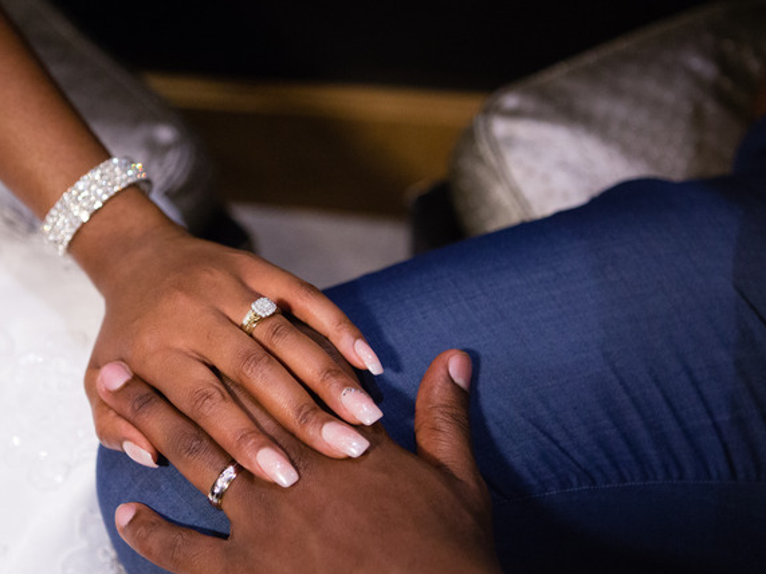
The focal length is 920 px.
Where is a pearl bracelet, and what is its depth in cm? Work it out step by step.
Pixel: (90, 199)
Edge pixels: (44, 235), (141, 164)
Apparent span = √((141 − 44)² + (235 − 164)²) = 120 px
Real span ≈ 5.9 cm
Distance from the camera = focal length × real span ÷ apparent span = 920 × 5.9 ÷ 120 = 45.2 cm
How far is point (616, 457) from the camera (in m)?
0.42
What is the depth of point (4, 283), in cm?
44.8
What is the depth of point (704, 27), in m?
0.64
